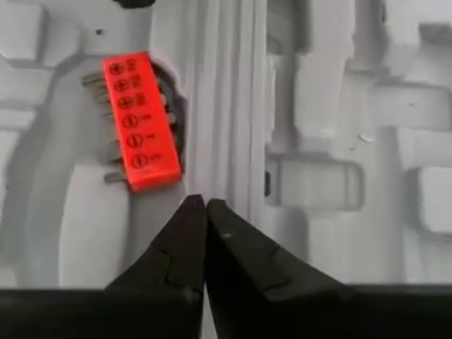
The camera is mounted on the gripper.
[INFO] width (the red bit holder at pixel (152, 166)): 1.7 centimetres
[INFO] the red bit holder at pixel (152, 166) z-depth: 12.2 centimetres
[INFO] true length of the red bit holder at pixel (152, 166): 4.8 centimetres
